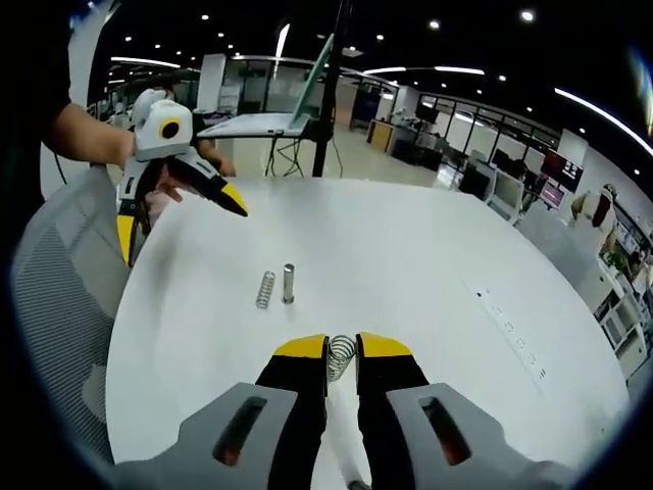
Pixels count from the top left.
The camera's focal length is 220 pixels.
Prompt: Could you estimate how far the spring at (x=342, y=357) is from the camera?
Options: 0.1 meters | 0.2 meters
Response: 0.1 meters

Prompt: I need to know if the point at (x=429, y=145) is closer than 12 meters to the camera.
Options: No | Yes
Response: Yes

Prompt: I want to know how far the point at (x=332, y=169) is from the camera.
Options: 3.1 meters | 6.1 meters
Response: 3.1 meters

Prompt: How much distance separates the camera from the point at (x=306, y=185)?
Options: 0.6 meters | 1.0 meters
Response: 0.6 meters

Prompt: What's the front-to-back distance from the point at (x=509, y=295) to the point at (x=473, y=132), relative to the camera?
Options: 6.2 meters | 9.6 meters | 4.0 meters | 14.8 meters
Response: 4.0 meters

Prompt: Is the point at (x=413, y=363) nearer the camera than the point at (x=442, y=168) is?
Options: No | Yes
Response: Yes

